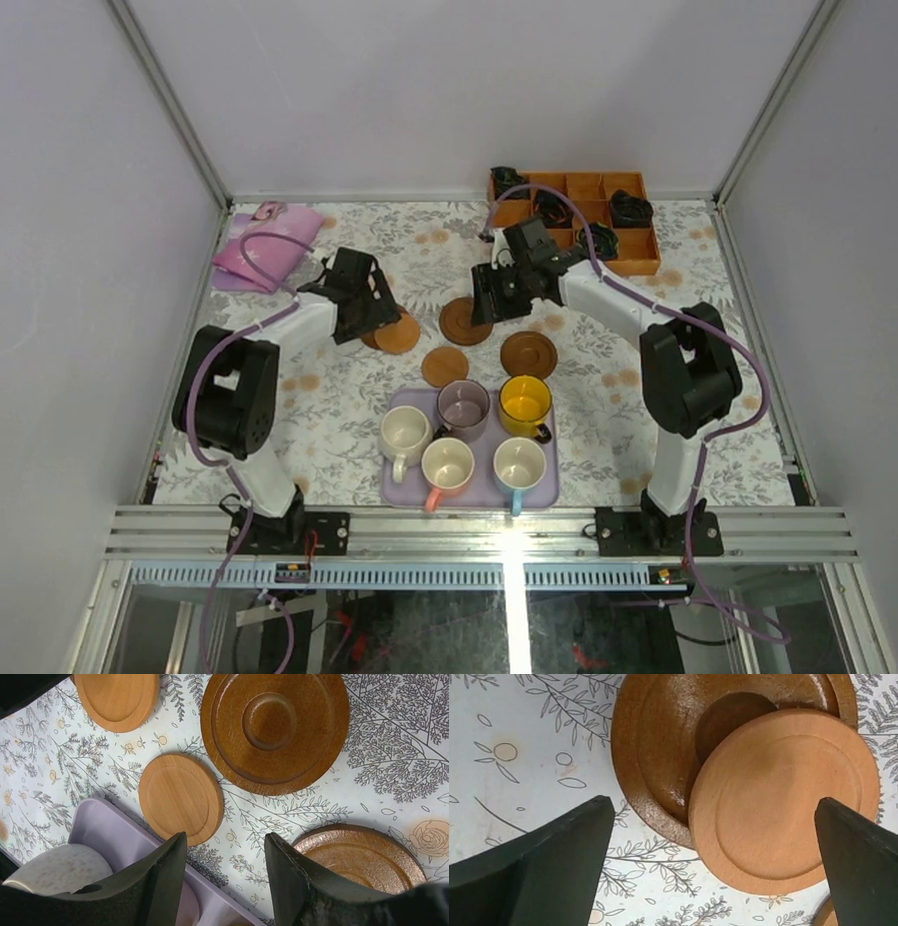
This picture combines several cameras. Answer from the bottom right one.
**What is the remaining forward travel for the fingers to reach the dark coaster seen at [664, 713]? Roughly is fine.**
4cm

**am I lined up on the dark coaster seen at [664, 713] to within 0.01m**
Nope

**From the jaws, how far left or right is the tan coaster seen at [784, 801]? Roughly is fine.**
Right: 3cm

